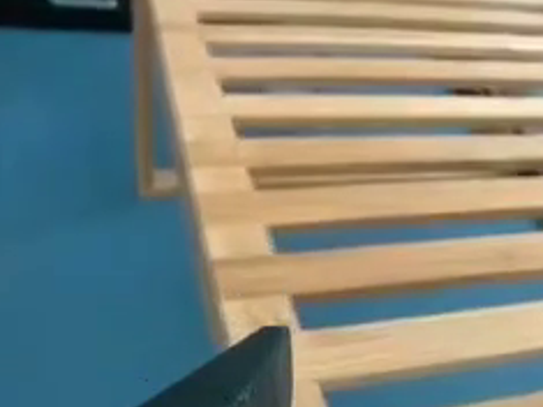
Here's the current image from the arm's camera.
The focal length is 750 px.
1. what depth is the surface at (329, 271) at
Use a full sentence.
The surface at (329, 271) has a depth from the camera of 188 millimeters.
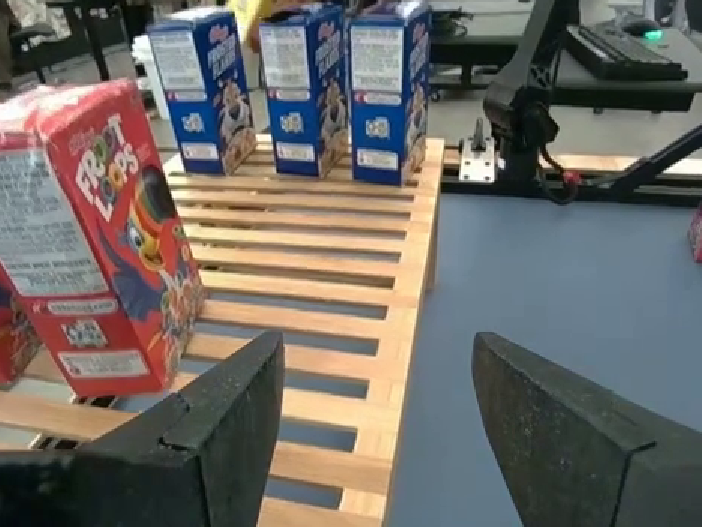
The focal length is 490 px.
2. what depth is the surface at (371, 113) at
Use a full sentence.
The surface at (371, 113) has a depth from the camera of 357 millimeters.
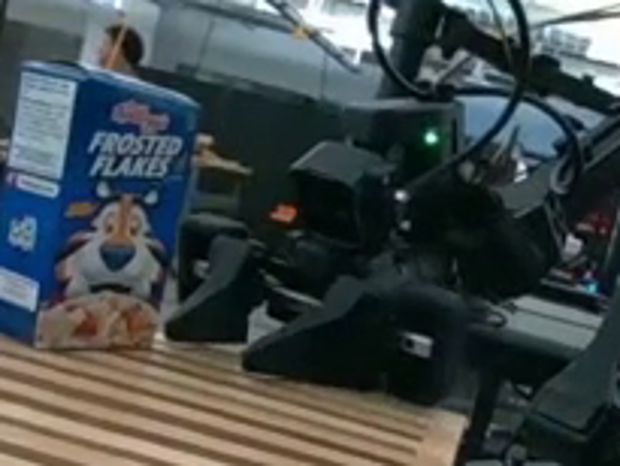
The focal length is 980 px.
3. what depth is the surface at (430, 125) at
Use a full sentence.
The surface at (430, 125) has a depth from the camera of 591 millimeters.
